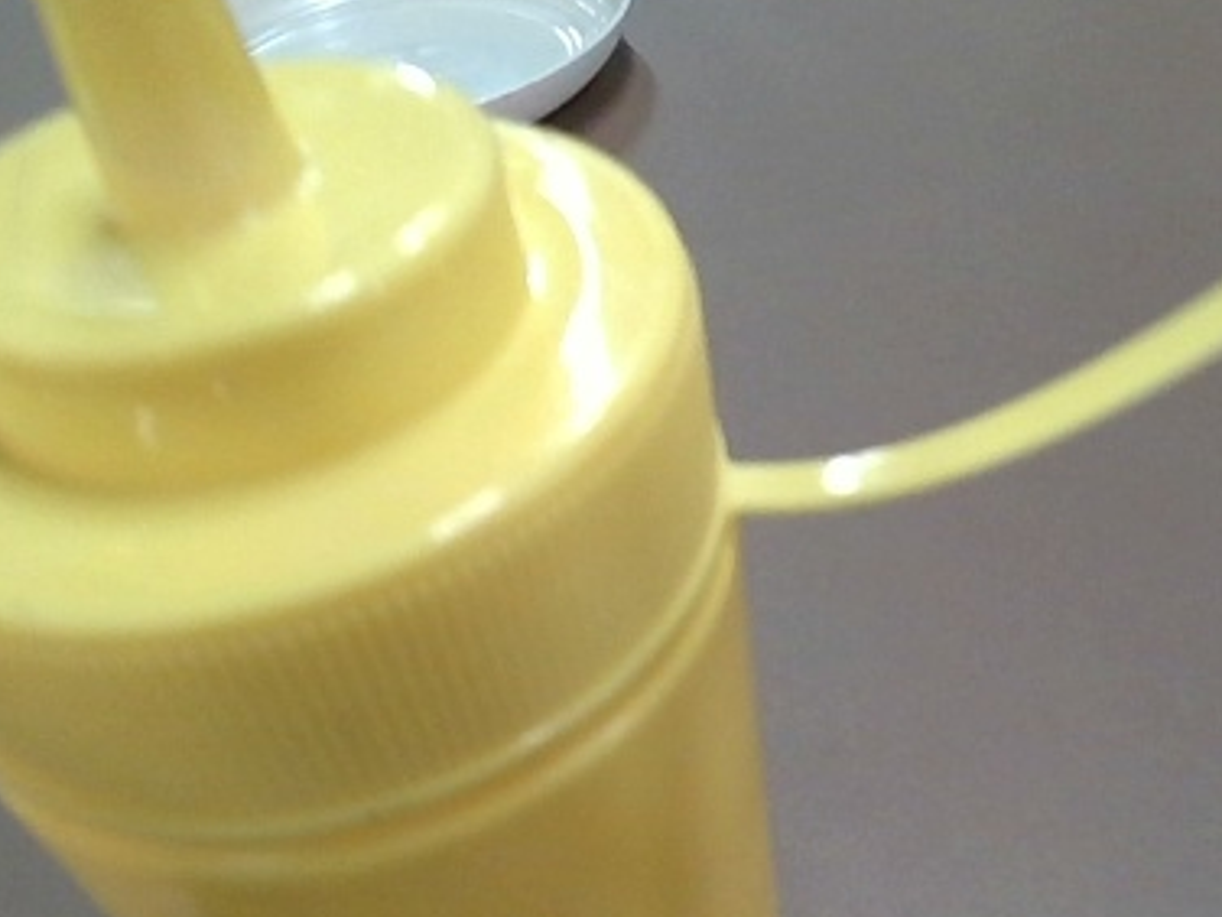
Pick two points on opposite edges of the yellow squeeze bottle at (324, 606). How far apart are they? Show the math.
Actual size ≈ 6.1 cm
Edges: (53, 850), (690, 280)
Size in pixels = √((690 − 53)² + (850 − 280)²) = 855 px
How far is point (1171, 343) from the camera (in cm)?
31.9
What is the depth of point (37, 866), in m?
0.26
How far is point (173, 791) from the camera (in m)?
0.08
